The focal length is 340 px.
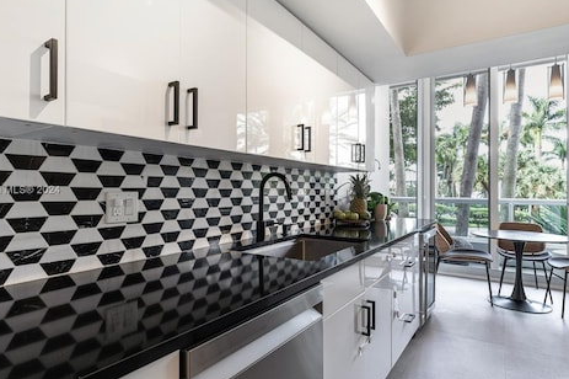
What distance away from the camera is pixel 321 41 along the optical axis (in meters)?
2.23

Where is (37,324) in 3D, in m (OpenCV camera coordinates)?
(-0.53, 0.29, 0.74)

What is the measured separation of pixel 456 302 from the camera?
345cm

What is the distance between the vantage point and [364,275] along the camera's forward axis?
1.57m

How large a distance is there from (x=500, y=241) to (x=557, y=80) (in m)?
1.82

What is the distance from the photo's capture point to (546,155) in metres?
3.86

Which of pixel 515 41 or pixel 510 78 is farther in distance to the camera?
pixel 510 78

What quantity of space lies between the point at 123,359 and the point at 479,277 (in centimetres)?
471

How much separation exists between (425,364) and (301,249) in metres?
1.17

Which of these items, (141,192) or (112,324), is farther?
(141,192)

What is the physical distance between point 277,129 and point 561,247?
13.8 feet

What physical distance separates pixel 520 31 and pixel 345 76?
3.90 ft

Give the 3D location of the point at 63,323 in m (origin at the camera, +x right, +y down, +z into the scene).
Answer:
(-0.48, 0.29, 0.75)

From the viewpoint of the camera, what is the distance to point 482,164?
4.23 metres

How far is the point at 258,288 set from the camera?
1.00 metres

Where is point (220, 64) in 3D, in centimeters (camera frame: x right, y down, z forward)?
(-25, -49, 132)

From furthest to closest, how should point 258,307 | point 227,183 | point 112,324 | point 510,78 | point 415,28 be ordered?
point 510,78, point 415,28, point 227,183, point 258,307, point 112,324

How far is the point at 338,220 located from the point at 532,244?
255 centimetres

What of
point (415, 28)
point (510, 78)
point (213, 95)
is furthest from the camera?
point (510, 78)

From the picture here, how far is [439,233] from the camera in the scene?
384 centimetres

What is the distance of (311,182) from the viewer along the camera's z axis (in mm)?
2615

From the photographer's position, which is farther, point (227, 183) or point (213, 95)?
point (227, 183)

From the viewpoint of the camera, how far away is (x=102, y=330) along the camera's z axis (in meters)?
0.71
